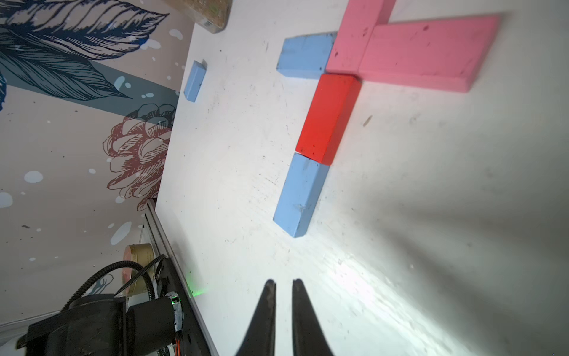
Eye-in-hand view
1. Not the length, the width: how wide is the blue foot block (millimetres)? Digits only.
31
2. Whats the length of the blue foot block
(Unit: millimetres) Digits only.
59
